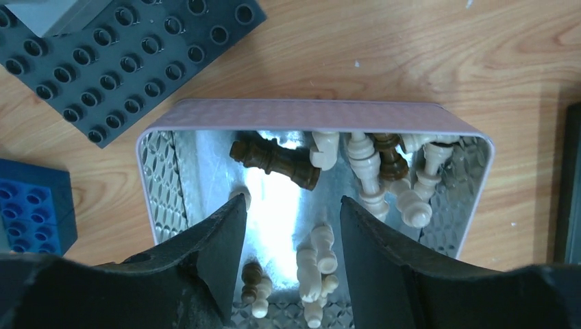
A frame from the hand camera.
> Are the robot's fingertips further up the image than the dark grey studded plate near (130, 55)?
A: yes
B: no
B
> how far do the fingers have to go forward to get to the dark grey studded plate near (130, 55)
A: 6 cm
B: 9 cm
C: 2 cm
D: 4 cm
A
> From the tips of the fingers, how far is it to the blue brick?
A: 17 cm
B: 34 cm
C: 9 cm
A
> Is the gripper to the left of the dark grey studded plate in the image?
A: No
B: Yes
A
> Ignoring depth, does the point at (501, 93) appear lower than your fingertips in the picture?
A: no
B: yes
A
